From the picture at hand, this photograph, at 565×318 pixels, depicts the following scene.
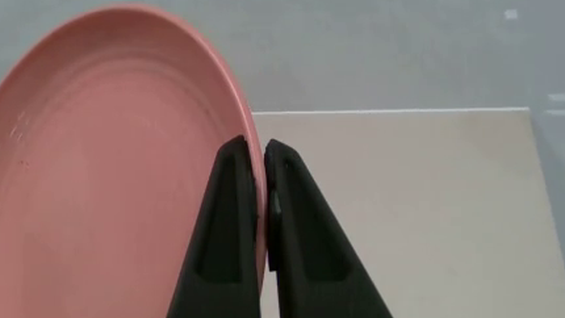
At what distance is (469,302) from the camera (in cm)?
42.2

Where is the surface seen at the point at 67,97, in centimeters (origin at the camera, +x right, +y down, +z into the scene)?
(-8.7, -2.5, 16.5)

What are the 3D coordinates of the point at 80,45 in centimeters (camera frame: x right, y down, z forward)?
(-7.8, -4.4, 15.7)

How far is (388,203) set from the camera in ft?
1.820

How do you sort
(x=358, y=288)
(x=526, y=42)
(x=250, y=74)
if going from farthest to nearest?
(x=250, y=74) → (x=526, y=42) → (x=358, y=288)

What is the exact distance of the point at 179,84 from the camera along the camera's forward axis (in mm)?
145

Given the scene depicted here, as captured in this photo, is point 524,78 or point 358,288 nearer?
point 358,288

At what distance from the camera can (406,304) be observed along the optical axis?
0.432 metres

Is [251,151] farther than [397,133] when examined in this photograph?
No

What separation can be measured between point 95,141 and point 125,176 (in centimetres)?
2.2

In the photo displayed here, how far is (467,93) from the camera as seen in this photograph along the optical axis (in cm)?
68.4

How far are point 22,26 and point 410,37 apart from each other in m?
0.776

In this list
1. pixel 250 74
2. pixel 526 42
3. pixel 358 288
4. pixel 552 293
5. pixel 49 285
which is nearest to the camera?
pixel 358 288

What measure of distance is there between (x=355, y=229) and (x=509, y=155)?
22.8cm

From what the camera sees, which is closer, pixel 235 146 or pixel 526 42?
pixel 235 146

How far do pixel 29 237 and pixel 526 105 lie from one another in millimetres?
683

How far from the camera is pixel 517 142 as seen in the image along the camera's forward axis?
0.609 meters

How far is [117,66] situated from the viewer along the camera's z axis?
0.157m

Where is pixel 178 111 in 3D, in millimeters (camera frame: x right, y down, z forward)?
(-36, -16, 145)

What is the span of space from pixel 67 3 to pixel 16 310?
31.20 inches

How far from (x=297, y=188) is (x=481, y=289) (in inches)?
15.50

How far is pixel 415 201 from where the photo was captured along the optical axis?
1.801 ft

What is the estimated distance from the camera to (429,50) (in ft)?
2.172
